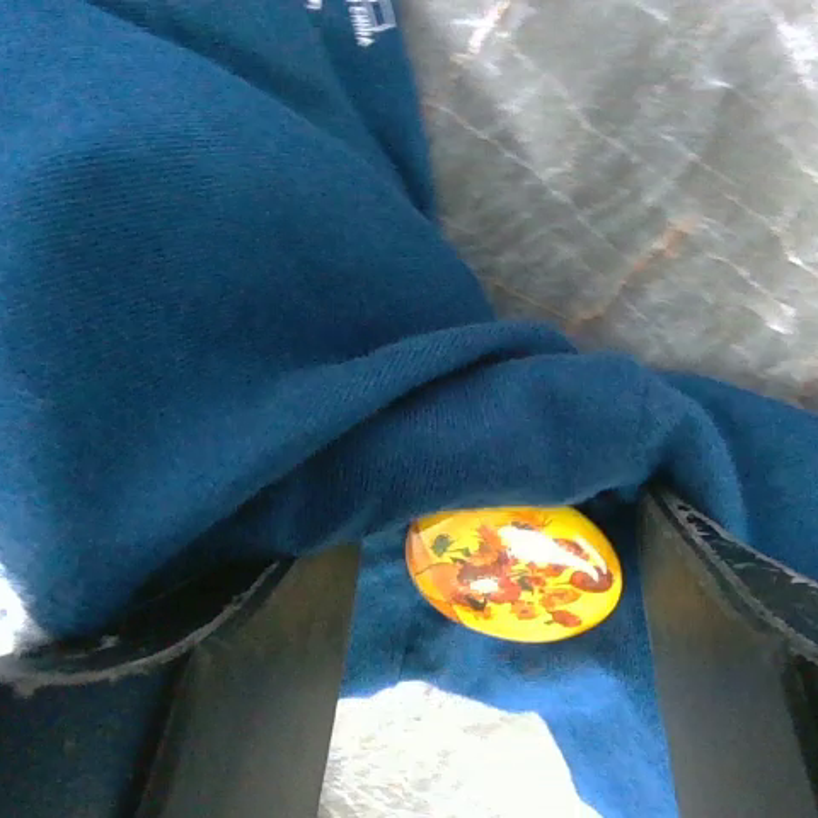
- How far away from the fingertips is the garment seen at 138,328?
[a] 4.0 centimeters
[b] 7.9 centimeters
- b
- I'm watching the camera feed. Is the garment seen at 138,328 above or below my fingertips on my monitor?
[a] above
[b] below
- a
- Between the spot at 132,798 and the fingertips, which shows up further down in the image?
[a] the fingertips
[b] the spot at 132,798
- b
